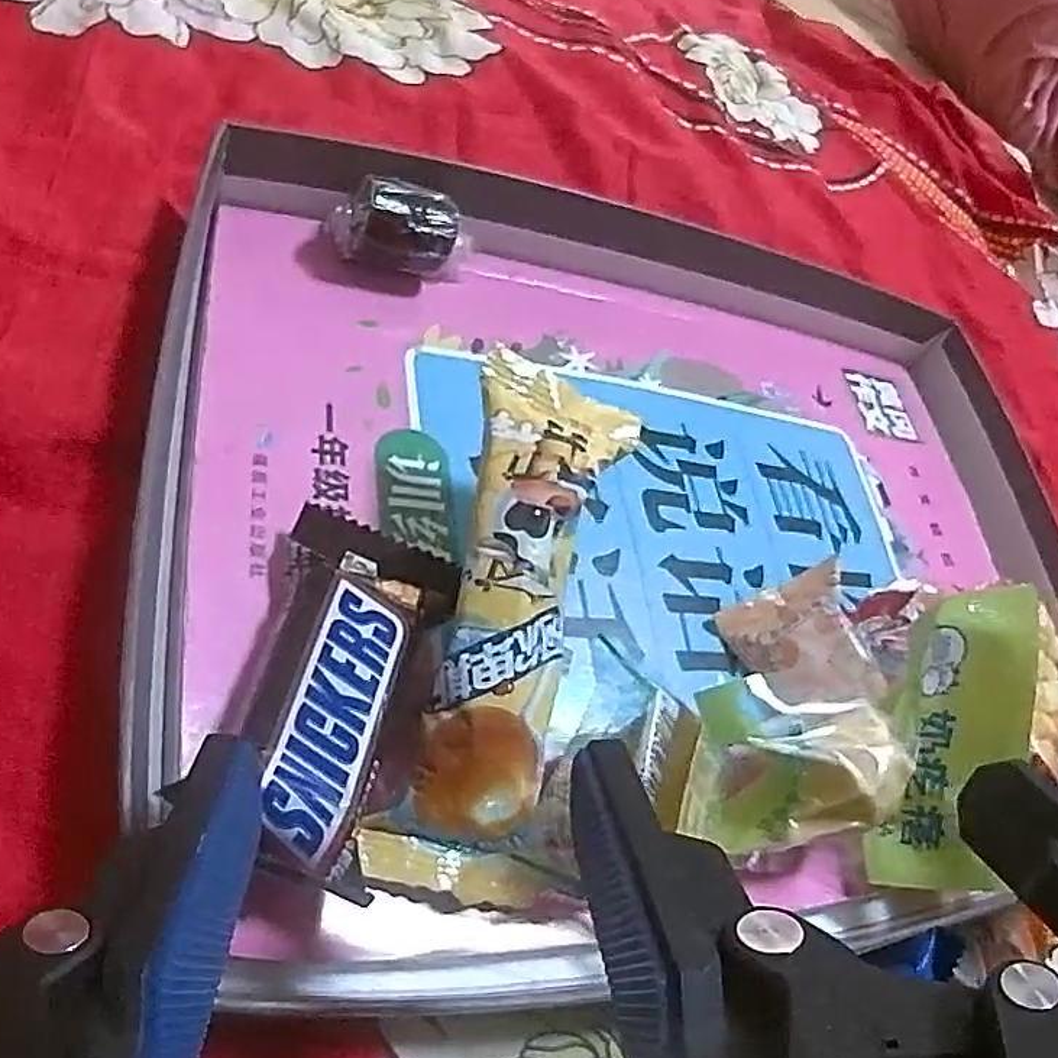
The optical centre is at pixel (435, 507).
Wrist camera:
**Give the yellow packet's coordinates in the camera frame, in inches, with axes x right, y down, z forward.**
(0.7, 0.4, 6.8)

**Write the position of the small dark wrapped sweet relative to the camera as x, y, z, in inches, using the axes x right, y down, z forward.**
(-0.3, -3.4, 9.5)

